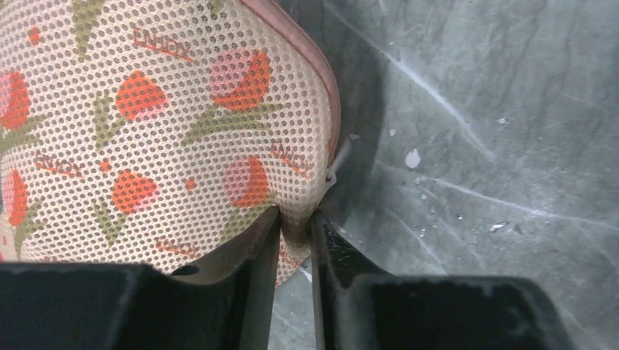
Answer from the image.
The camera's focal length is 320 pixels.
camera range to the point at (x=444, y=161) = 14 centimeters
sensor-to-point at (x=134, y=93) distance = 13 centimeters
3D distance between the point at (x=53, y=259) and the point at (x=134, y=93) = 10 centimeters
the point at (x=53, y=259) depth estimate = 15 centimeters
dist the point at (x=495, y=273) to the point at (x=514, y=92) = 8 centimeters
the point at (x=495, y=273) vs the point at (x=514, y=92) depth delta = 2 centimeters
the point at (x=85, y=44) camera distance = 12 centimeters
